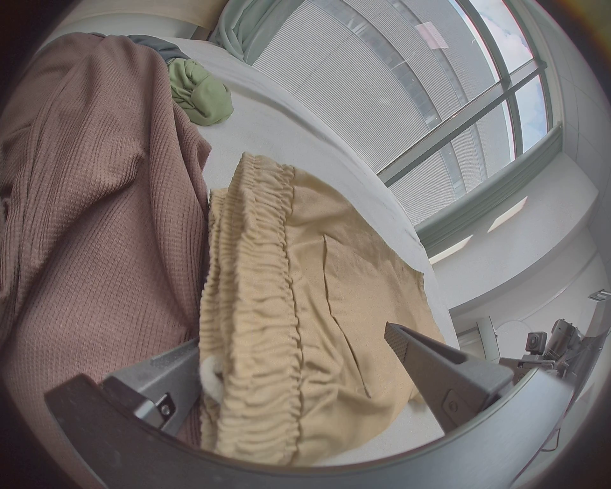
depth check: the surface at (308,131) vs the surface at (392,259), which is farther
The surface at (308,131).
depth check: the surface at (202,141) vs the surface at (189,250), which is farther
The surface at (202,141).
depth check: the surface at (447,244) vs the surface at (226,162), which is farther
The surface at (447,244).
